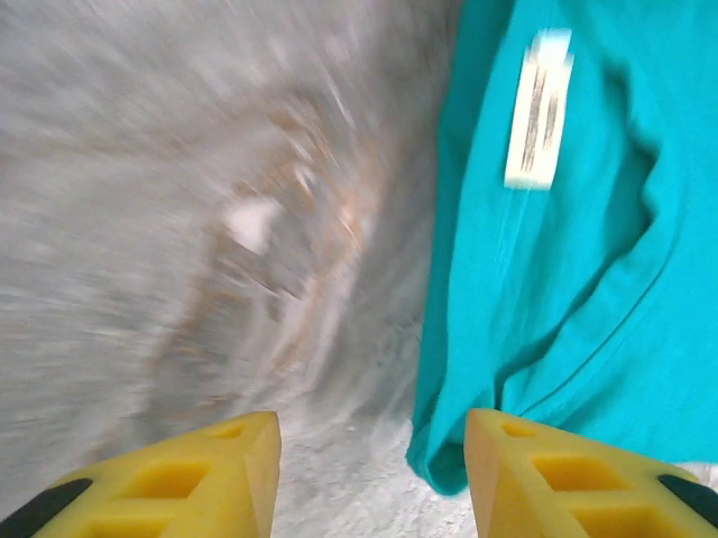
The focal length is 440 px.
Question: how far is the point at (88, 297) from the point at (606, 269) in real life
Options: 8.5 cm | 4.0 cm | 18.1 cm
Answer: 18.1 cm

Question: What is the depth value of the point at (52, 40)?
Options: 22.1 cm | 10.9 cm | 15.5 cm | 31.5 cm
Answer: 15.5 cm

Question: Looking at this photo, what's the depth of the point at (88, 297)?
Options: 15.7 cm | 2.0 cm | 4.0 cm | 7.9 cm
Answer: 15.7 cm

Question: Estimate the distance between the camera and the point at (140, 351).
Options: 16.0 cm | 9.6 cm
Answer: 16.0 cm

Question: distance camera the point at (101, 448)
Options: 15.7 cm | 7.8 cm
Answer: 15.7 cm

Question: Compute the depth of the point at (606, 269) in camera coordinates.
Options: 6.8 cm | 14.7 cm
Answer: 14.7 cm

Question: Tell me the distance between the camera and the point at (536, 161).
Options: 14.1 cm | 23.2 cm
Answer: 14.1 cm

